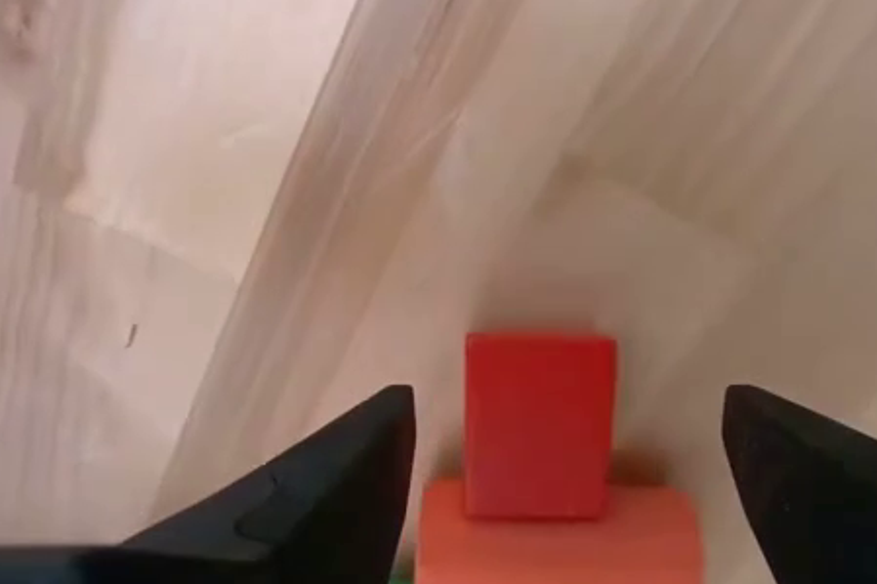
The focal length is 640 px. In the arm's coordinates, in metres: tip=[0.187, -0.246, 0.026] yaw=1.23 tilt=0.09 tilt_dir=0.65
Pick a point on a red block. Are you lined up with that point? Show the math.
Red block: at (540, 424)
Spot straight below the gripper: (555, 389)
Error right in the image ≈ -0.003 m
Error up in the image ≈ -0.007 m
Image right, in the arm's axes = (cos(yaw), sin(yaw)) = (cos(1.23), sin(1.23)) = (0.334, 0.942)
Image up, in the arm's axes = (-sin(yaw), cos(yaw)) = (-0.942, 0.334)
Move = error right × image right + error up × image up = -0.003 × (0.334, 0.942) + (-0.007) × (-0.942, 0.334) = (0.006, -0.005) m
Target = tip + move = (0.187, -0.246) + (0.006, -0.005) = (0.193, -0.251) m
Length of the move = √(0.006² + (-0.005)²) = 0.008 m
Lined up (within 0.02 m)? 0.008 < 0.02, so yes
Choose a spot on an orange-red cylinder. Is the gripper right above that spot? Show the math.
Orange-red cylinder: at (559, 553)
Spot straight below the gripper: (555, 389)
Error right in the image ≈ 0.002 m
Error up in the image ≈ -0.034 m
Image right, in the arm's axes = (cos(yaw), sin(yaw)) = (cos(1.23), sin(1.23)) = (0.334, 0.942)
Image up, in the arm's axes = (-sin(yaw), cos(yaw)) = (-0.942, 0.334)
Move = error right × image right + error up × image up = 0.002 × (0.334, 0.942) + (-0.034) × (-0.942, 0.334) = (0.033, -0.009) m
Target = tip + move = (0.187, -0.246) + (0.033, -0.009) = (0.220, -0.255) m
Length of the move = √(0.033² + (-0.009)²) = 0.034 m
Lined up (within 0.02 m)? 0.034 ≥ 0.02, so no
